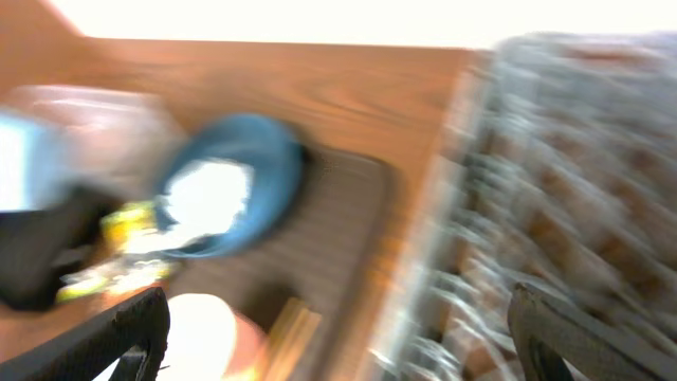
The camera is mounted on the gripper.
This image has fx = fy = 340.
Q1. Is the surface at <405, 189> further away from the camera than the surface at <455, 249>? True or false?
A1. true

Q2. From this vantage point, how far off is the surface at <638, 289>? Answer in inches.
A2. 10.7

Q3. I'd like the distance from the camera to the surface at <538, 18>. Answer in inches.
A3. 15.5

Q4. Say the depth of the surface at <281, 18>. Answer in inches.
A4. 21.8

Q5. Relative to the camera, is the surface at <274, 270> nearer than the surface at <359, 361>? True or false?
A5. false

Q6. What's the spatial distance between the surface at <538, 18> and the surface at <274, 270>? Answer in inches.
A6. 16.5

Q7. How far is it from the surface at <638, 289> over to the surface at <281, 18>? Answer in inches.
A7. 22.1

